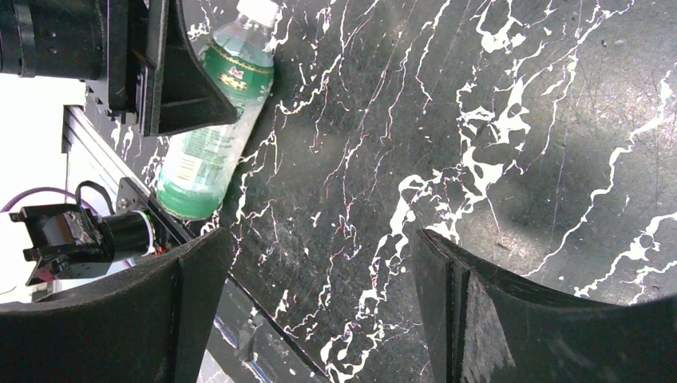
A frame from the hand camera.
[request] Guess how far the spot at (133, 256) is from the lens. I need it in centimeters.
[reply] I'd say 45.5 centimeters.
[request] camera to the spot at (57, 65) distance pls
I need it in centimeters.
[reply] 20.0 centimeters from the camera.
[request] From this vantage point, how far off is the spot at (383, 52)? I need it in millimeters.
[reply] 256 millimeters, roughly.
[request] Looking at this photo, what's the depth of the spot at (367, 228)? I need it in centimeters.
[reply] Close to 28.4 centimeters.
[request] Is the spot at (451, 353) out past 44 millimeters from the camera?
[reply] Yes.
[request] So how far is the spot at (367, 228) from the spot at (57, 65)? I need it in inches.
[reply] Around 9.0 inches, point to point.
